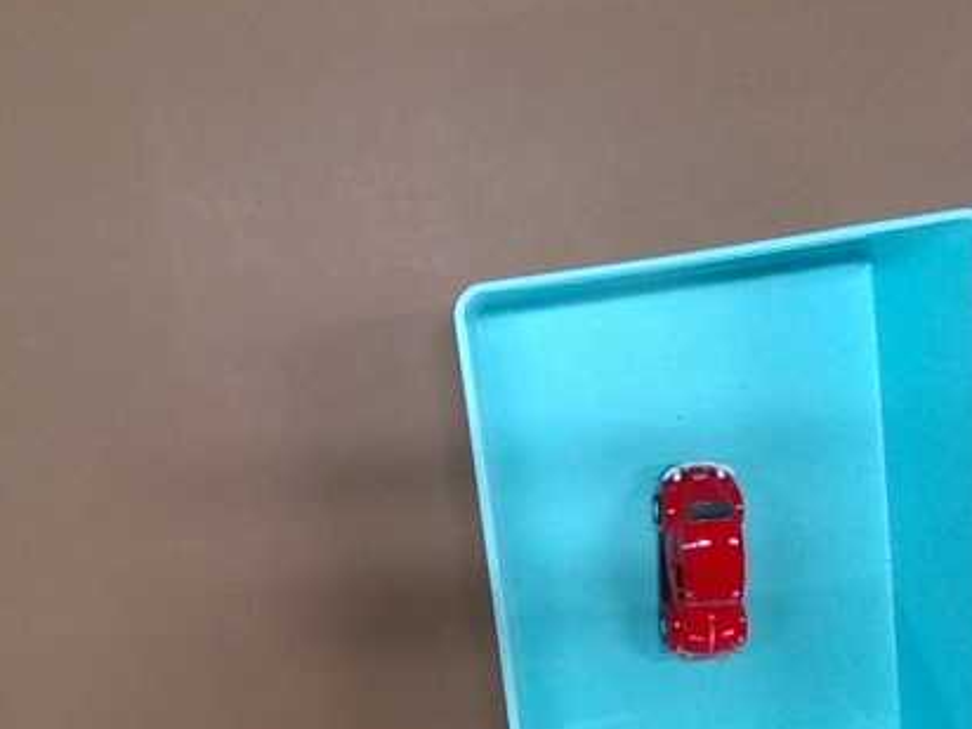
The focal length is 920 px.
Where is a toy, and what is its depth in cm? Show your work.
Position in the image: (701, 560)
Edge pixels: (699, 465), (707, 656)
Span in pixels = sqrt((707 - 699)**2 + (656 - 465)**2) = 191 px
Real span ~ 10.7 cm
Depth = focal length * real span / span in pixels = 920 * 10.7 / 191 = 51.5 cm
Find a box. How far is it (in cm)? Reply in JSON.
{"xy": [951, 560], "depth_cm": 45.9}
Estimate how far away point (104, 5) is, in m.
0.51
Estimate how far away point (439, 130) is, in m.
0.51
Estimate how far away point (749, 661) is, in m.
0.54
